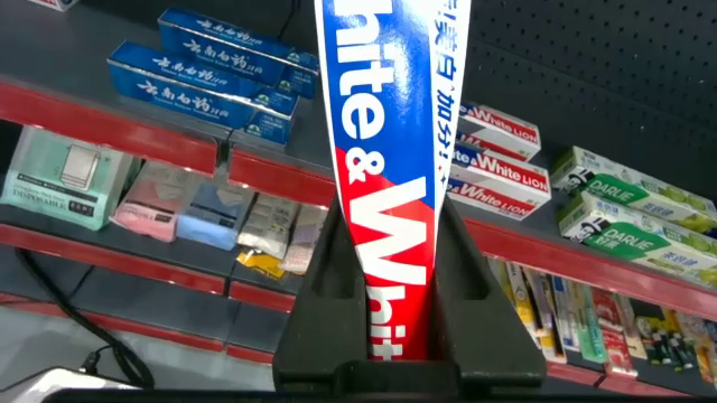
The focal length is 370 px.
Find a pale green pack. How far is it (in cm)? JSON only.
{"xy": [601, 224], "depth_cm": 42.3}
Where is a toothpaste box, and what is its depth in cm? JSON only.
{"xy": [199, 37], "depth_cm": 41.8}
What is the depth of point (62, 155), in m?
0.687
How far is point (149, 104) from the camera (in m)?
0.394
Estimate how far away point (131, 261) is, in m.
0.720
